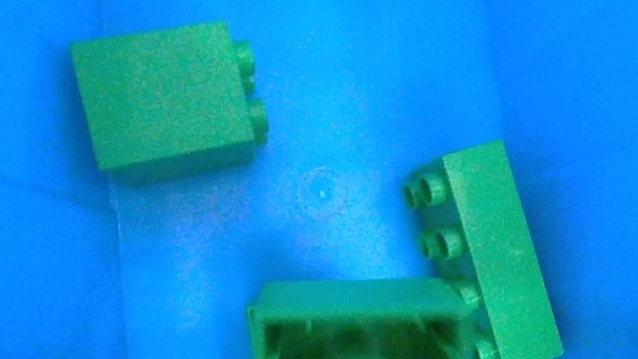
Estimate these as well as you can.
right or left: where does the blue bin near 603,52 have to go to get to the stray green brick near 169,111?
left

Which direction on screen, down or up, brings the stray green brick near 169,111 to the blue bin near 603,52?
up

Hey, quick question: would the stray green brick near 169,111 be narrow enough for the gripper if the fingers open to 100 mm? (yes/no)
yes

